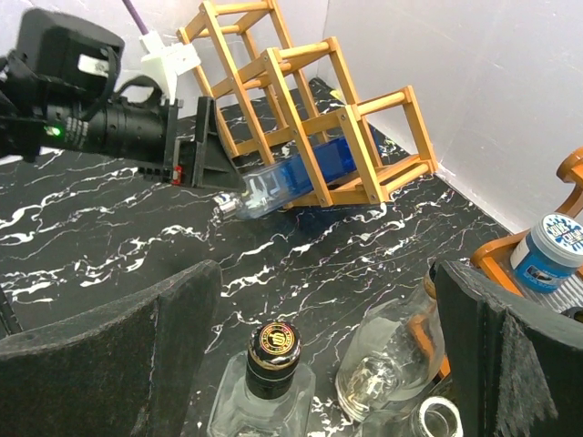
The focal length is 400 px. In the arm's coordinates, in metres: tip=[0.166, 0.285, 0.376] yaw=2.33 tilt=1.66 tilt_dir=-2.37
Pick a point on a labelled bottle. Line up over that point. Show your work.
Labelled bottle: at (393, 359)
Where the gripper would land: (291, 415)
Error right in the image ≈ 0.097 m
Error up in the image ≈ 0.080 m
Image right, in the arm's axes = (cos(yaw), sin(yaw)) = (cos(2.33), sin(2.33)) = (-0.688, 0.725)
Image up, in the arm's axes = (-sin(yaw), cos(yaw)) = (-0.725, -0.688)
Move = error right × image right + error up × image up = 0.097 × (-0.688, 0.725) + 0.080 × (-0.725, -0.688) = (-0.125, 0.015) m
Target = tip + move = (0.166, 0.285) + (-0.125, 0.015) = (0.041, 0.300) m
Length of the move = √((-0.125)² + 0.015²) = 0.126 m
Lined up to begin with (within 0.02 m)? 0.126 ≥ 0.02, so no
